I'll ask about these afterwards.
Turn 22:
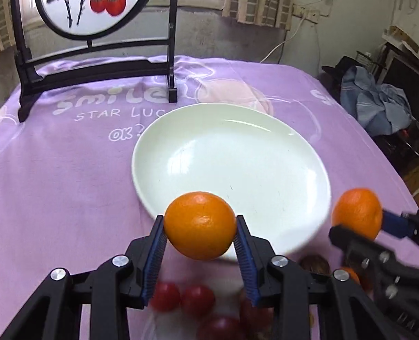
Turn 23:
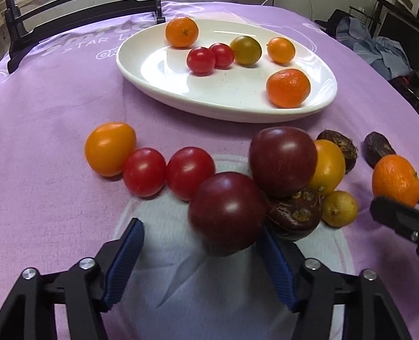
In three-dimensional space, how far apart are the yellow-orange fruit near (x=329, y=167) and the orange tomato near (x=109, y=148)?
Approximately 14.3 centimetres.
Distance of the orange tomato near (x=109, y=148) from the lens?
Depth: 12.3 centimetres.
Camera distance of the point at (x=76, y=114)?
17.5 centimetres or so.
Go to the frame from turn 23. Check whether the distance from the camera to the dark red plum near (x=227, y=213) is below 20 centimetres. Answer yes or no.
yes
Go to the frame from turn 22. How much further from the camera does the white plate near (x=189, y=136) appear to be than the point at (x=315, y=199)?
6.2 centimetres, approximately.
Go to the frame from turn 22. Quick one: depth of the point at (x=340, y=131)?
38.5 centimetres from the camera.
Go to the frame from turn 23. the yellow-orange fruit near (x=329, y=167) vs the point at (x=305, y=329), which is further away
The yellow-orange fruit near (x=329, y=167).
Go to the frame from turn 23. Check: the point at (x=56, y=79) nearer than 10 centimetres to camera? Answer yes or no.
no
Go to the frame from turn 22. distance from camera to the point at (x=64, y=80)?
Roughly 35.4 centimetres from the viewpoint.
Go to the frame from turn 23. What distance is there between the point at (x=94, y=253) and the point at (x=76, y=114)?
The distance is about 14.1 centimetres.
